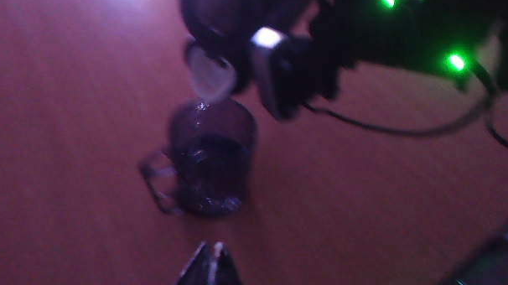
Prompt: In the gripper frame, how far must I translate up or down so I'm aligned with the black thermos cup at pixel (225, 7)?
Response: up 4.6 in

Prompt: In the approach direction, what's the distance between the fingertips and the black thermos cup at pixel (225, 7)?
Response: 4.3 in

